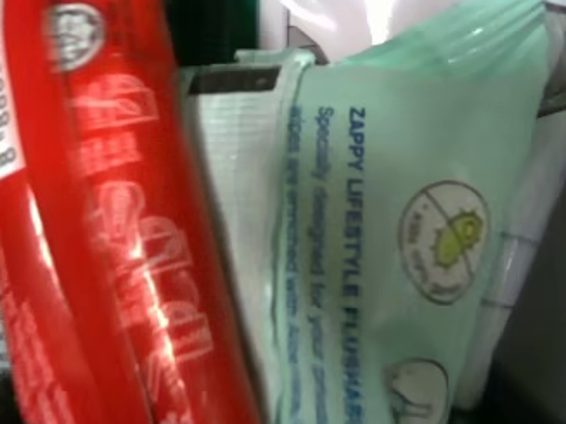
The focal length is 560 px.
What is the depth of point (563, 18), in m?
0.081
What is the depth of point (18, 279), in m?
0.062
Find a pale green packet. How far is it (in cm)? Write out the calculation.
Position in the image: (411, 116)
Edges: (283, 196), (495, 249)
Apparent size = √((495 - 283)² + (249 - 196)²) = 219 px
True size ≈ 2.6 cm
Distance = focal length × true size / apparent size = 560 × 2.6 / 219 = 6.6 cm
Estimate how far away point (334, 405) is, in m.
0.062
